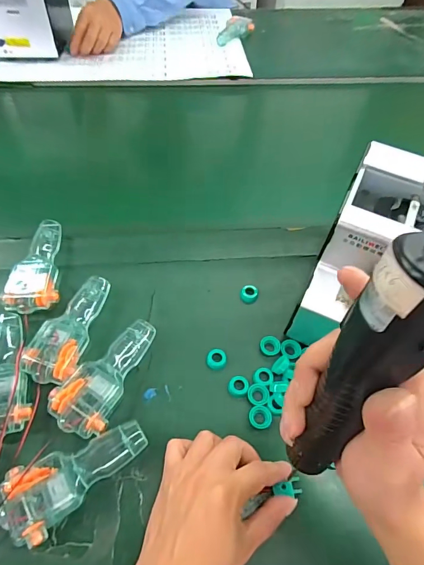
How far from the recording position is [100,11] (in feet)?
2.419

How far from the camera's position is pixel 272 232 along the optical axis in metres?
0.516

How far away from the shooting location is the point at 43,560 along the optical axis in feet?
0.992

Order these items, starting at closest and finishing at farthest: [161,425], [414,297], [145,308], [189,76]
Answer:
1. [414,297]
2. [161,425]
3. [145,308]
4. [189,76]

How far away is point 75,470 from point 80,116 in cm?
85.0

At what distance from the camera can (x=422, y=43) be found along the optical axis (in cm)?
88.8

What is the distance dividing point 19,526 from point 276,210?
131.5 cm

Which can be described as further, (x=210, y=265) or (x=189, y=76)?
(x=189, y=76)

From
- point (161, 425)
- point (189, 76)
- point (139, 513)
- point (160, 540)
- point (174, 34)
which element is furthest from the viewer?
point (174, 34)

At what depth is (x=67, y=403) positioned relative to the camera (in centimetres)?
35.0

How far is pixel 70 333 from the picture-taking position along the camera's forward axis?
1.292 ft

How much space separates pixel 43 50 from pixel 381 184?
0.723m

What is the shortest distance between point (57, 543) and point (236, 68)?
81.9 cm

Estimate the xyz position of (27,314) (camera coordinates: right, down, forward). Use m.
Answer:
(-0.203, 0.035, 0.409)

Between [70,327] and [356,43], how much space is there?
106.9 centimetres

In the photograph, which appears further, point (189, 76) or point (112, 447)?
point (189, 76)

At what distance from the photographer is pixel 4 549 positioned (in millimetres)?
301

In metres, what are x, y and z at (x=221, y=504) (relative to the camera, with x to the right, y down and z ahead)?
(0.007, 0.164, 0.275)

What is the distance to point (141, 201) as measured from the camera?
1247 millimetres

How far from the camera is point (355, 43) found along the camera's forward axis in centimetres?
100.4

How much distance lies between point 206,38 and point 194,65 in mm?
155

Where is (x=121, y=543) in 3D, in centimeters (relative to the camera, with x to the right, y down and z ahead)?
(-7.6, 21.9, 31.1)

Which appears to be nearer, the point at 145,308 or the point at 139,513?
the point at 139,513
